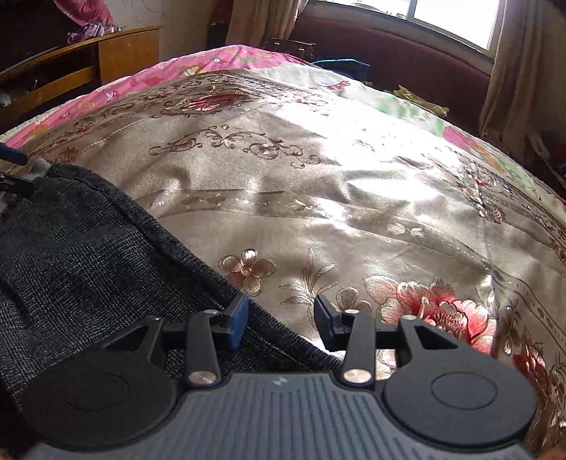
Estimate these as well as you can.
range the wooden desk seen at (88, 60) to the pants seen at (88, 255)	46 inches
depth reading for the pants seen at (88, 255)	6 inches
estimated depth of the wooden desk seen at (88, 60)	28 inches
